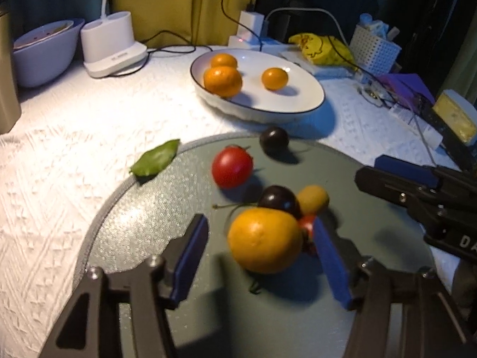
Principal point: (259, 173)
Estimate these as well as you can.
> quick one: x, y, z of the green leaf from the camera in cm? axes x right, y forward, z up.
[-8.5, 17.1, 0.6]
